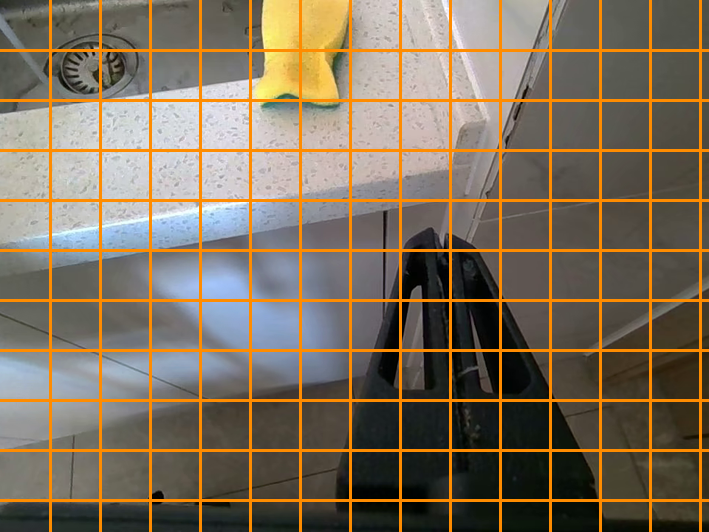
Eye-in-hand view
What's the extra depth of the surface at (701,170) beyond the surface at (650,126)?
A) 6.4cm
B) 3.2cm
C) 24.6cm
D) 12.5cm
A)
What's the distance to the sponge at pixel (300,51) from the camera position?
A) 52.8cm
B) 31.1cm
B)
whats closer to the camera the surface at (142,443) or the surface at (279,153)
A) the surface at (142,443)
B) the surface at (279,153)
B)
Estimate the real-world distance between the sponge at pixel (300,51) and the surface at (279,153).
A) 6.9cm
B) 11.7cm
A)
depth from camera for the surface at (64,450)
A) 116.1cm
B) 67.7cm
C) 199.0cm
A)
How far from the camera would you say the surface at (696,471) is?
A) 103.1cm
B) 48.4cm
A)
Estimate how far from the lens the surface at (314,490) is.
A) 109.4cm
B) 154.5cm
A)
